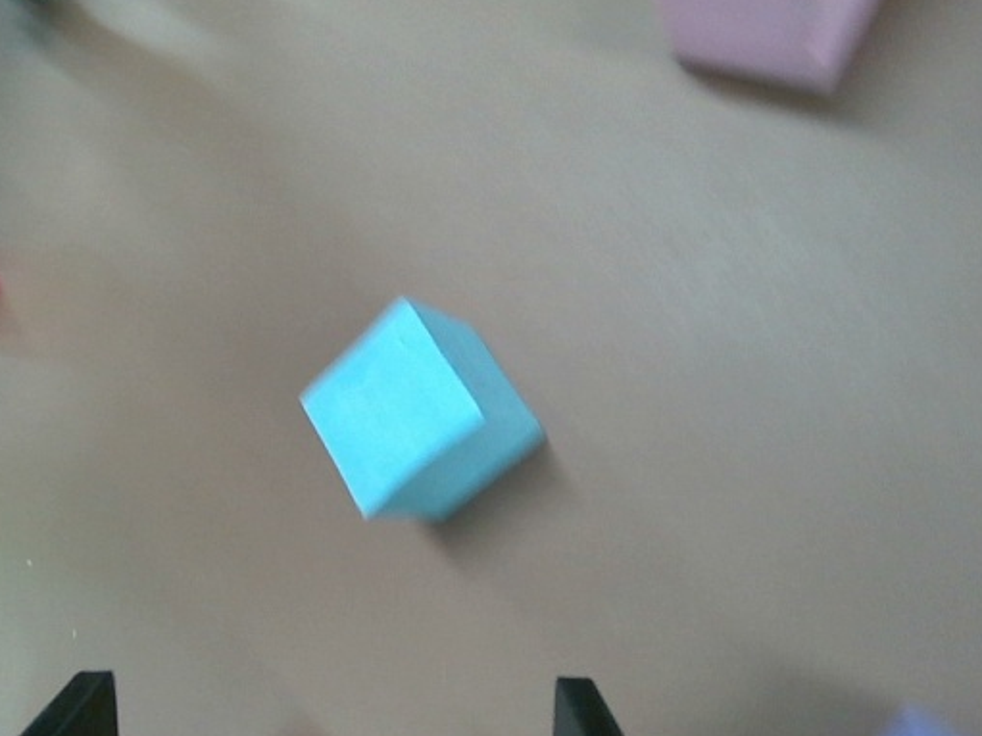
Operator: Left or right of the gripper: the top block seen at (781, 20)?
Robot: right
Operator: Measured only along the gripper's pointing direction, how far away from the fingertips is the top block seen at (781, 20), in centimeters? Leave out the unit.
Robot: 10.2
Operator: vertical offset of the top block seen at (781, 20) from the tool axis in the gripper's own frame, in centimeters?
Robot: 18.3 up
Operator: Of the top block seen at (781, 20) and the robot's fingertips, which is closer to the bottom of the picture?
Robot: the robot's fingertips
